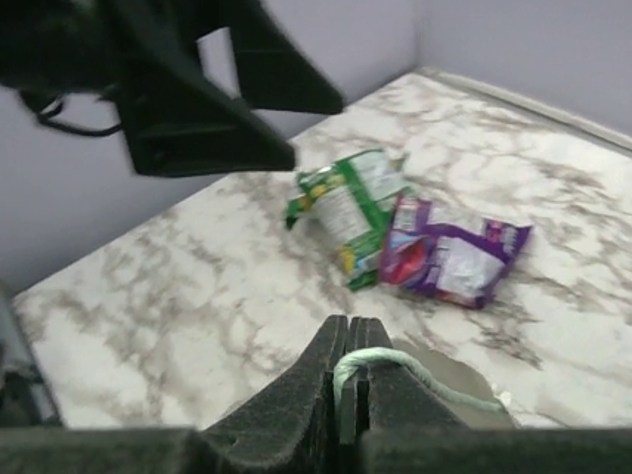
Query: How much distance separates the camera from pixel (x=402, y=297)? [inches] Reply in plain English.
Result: The distance between the lens and pixel (x=402, y=297) is 24.5 inches.
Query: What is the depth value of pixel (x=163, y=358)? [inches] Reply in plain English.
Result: From the viewpoint of this photo, pixel (x=163, y=358) is 25.4 inches away.
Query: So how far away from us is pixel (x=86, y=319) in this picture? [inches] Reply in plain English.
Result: Seen from the camera, pixel (x=86, y=319) lies at a depth of 28.6 inches.
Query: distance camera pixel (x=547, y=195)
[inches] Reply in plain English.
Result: Pixel (x=547, y=195) sits 27.0 inches from the camera.
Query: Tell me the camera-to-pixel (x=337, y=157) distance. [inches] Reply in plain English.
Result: Pixel (x=337, y=157) lies at roughly 33.6 inches from the camera.
